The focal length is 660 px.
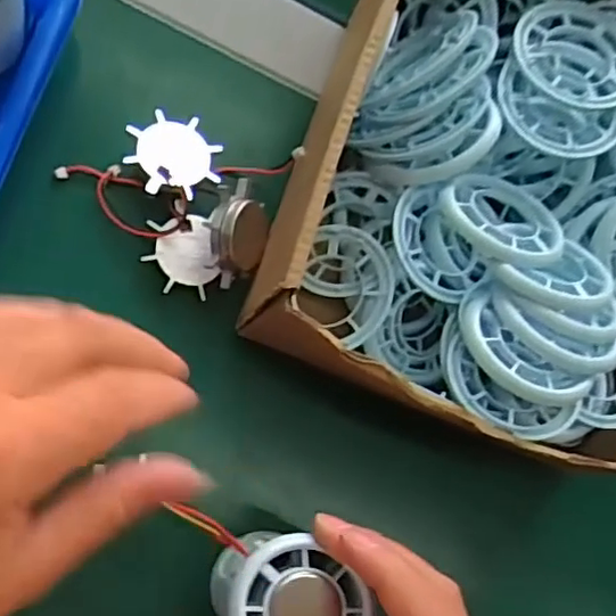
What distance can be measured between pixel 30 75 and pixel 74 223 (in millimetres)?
61

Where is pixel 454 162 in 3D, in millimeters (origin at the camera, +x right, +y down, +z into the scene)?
(57, -57, 320)

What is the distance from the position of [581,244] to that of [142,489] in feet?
0.792

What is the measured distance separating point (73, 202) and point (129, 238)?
1.21 inches

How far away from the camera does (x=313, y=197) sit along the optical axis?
0.869 ft

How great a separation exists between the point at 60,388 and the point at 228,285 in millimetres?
145

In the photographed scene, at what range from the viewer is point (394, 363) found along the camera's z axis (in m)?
0.323

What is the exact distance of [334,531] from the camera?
242 mm

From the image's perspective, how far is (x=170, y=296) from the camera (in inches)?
11.94

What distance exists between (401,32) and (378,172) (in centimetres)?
7.3

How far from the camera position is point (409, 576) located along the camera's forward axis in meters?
0.220

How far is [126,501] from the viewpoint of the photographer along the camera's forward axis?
0.185 m

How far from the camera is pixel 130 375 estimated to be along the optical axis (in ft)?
0.632

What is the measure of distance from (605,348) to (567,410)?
2.9 centimetres

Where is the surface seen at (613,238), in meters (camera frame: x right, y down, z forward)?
(0.126, -0.023, 0.330)

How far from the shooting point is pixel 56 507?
0.563ft

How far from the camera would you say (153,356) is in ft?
0.681

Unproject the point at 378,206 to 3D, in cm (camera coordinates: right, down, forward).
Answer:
(2.7, -4.1, 33.0)
